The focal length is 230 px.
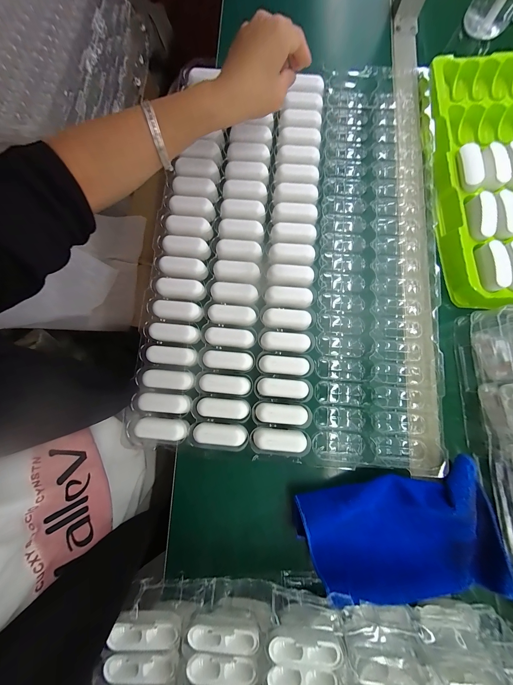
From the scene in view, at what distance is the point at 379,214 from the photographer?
1.140ft

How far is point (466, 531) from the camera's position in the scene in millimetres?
274

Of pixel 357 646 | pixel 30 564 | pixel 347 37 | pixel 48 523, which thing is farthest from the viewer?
pixel 347 37

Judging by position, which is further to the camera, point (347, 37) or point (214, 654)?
point (347, 37)

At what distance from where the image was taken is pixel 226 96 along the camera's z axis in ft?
0.839

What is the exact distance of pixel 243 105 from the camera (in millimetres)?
261

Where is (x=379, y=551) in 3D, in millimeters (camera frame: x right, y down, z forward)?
(142, 241, 270)

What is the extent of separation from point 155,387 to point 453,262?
1.458 ft

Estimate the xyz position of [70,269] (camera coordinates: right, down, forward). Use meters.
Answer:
(-0.476, -0.187, 0.602)

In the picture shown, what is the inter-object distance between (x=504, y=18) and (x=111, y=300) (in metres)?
0.930

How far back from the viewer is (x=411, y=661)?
237 mm

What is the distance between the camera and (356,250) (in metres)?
0.343

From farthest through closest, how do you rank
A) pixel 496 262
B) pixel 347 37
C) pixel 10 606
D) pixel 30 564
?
pixel 347 37, pixel 496 262, pixel 30 564, pixel 10 606

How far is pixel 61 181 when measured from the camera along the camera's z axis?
0.222m

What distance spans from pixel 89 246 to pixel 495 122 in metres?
0.960

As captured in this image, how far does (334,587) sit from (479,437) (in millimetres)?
250

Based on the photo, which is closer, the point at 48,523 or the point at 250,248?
the point at 48,523

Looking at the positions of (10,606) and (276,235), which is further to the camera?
(276,235)

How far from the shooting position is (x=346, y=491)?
282 millimetres

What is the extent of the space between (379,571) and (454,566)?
9.2cm

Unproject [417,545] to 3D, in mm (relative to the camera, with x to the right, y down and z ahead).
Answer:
(189, 239, 276)

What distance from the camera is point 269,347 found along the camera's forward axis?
309 mm

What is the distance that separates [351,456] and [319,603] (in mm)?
145
